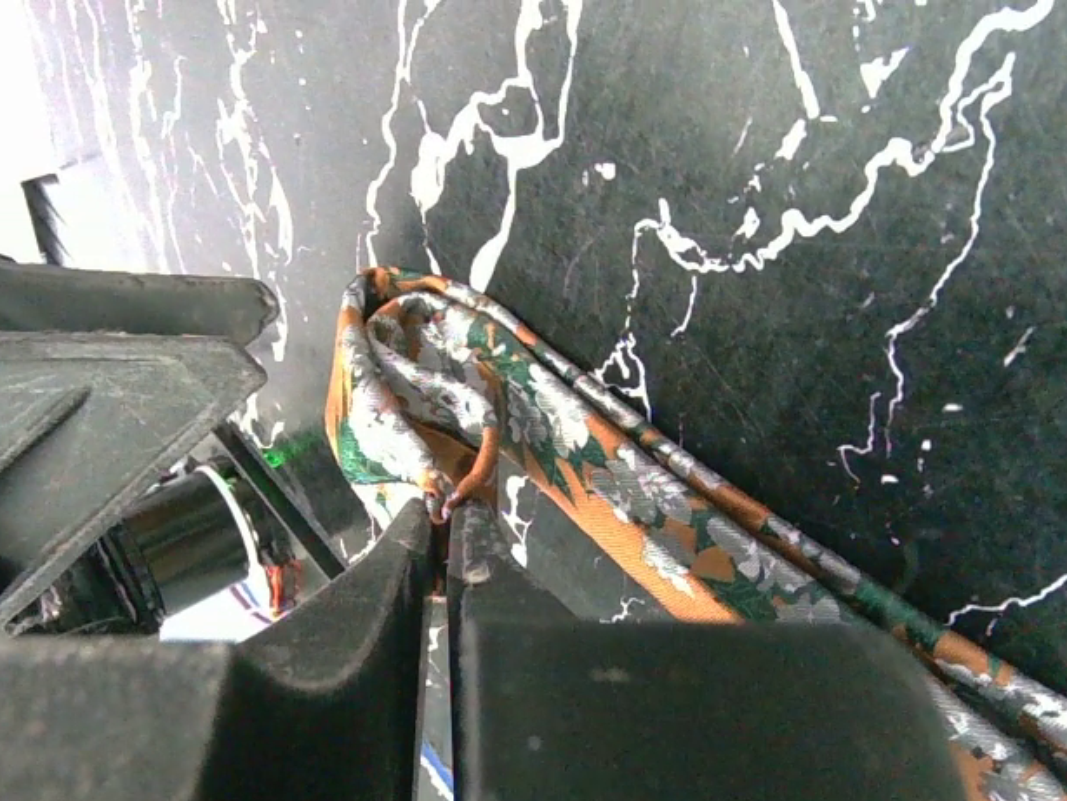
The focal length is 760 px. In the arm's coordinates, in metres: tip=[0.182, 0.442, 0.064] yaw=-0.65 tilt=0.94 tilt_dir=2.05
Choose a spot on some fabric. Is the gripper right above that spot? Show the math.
Fabric: at (457, 395)
Going straight down, the gripper lands at: (554, 460)
Error right in the picture ~ -0.018 m
Error up in the picture ~ 0.014 m
Picture right, in the arm's axes = (cos(yaw), sin(yaw)) = (cos(-0.65), sin(-0.65)) = (0.796, -0.605)
Picture up, in the arm's axes = (-sin(yaw), cos(yaw)) = (0.605, 0.796)
Move = error right * picture right + error up * picture up = -0.018 * (0.796, -0.605) + 0.014 * (0.605, 0.796) = (-0.006, 0.022) m
Goal = tip + move = (0.182, 0.442) + (-0.006, 0.022) = (0.176, 0.464) m
Distance to move = sqrt((-0.006)**2 + 0.022**2) = 0.023 m
Lined up (within 0.02 m)? 0.023 >= 0.02, so no
